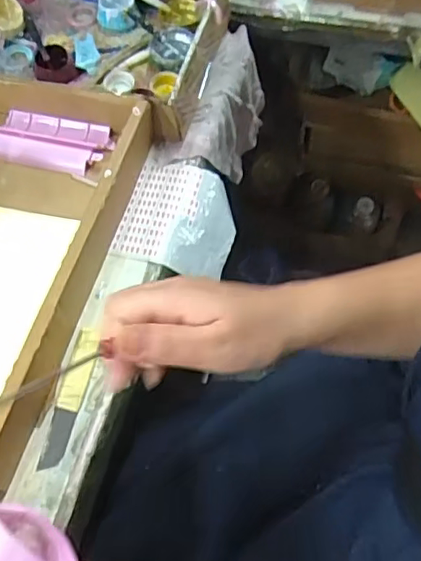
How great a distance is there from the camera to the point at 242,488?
0.49 metres

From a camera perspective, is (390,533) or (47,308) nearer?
(390,533)

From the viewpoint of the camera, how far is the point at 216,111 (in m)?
0.57

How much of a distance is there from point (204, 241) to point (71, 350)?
15.8cm

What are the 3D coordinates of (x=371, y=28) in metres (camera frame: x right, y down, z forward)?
(0.185, -0.290, 0.640)

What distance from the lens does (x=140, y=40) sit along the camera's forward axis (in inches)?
24.18

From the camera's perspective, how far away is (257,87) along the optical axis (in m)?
0.70

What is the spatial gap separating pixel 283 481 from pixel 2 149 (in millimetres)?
405

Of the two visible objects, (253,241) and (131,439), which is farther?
(253,241)

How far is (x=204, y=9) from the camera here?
1.904 ft

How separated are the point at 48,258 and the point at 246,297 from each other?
239mm

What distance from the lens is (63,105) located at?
21.66 inches

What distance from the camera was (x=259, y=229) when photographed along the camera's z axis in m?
1.05

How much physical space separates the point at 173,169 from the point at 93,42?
20.3cm

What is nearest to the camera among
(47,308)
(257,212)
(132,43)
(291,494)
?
(47,308)

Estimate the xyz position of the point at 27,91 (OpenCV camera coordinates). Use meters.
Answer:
(-0.180, -0.186, 0.540)

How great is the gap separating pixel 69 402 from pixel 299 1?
0.52m

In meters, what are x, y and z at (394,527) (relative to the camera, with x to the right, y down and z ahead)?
(0.096, 0.128, 0.309)

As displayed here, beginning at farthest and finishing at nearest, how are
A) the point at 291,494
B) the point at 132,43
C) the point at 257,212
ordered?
the point at 257,212, the point at 132,43, the point at 291,494

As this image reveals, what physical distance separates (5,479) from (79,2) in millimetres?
531

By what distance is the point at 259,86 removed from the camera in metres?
0.70

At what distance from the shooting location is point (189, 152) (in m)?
0.55

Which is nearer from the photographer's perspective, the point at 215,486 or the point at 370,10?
the point at 215,486
